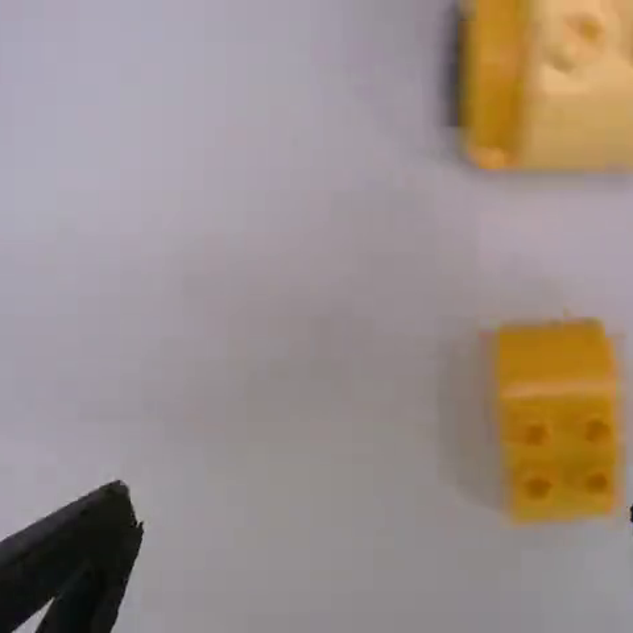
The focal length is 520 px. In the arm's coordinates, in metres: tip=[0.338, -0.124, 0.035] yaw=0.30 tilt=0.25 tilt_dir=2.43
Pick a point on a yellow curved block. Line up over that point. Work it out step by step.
Yellow curved block: pixel (579, 85)
Spot straight below the gripper: (415, 383)
Offset right in the picture: about 0.034 m
Offset up in the picture: about 0.077 m
Picture right, in the arm's axes = (cos(yaw), sin(yaw)) = (cos(0.30), sin(0.30)) = (0.955, 0.296)
Picture up, in the arm's axes = (-sin(yaw), cos(yaw)) = (-0.296, 0.955)
Move = offset right * picture right + offset up * picture up = 0.034 * (0.955, 0.296) + 0.077 * (-0.296, 0.955) = (0.010, 0.084) m
New position = tip + move = (0.338, -0.124) + (0.010, 0.084) = (0.348, -0.040) m
Length of the move = sqrt(0.010^2 + 0.084^2) = 0.085 m
Lined up before moving (within 0.02 m)? 0.085 >= 0.02, so no
